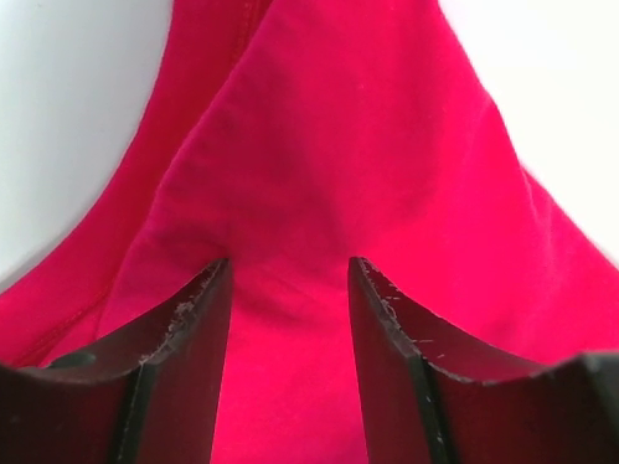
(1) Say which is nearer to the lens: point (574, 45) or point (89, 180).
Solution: Point (89, 180)
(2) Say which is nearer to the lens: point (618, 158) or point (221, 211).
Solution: Point (221, 211)
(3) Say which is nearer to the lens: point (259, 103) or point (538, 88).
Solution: Point (259, 103)
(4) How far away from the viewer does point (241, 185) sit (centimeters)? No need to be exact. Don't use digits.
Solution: Fourteen centimetres
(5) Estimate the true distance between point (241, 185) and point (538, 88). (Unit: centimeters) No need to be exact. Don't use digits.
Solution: Eleven centimetres
